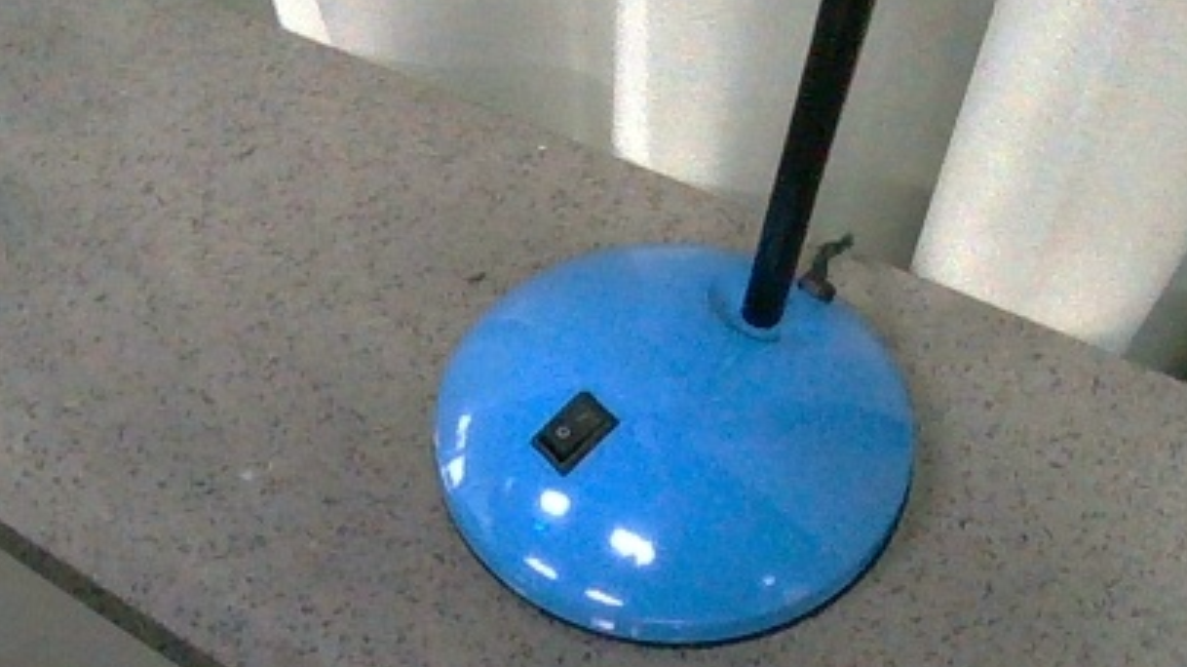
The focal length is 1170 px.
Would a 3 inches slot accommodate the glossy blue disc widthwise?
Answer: Nope.
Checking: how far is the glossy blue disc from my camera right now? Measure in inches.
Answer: 12.4
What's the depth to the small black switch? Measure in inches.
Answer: 12.3
